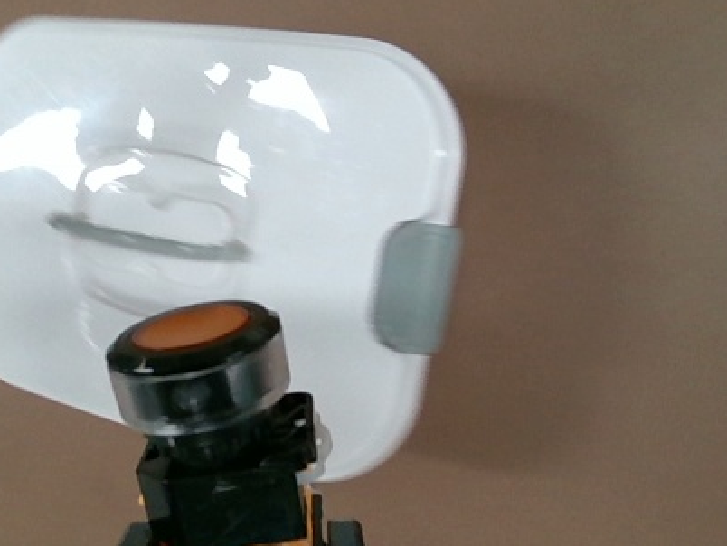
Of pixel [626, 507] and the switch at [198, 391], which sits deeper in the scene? pixel [626, 507]
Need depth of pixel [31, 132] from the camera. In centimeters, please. Its depth is about 42.2 centimeters.
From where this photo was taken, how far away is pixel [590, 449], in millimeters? Approximately 484 millimeters.
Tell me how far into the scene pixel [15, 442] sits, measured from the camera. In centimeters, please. 63.9 centimeters from the camera.
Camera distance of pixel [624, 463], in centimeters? About 47.8 centimeters.
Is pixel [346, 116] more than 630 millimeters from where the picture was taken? nope
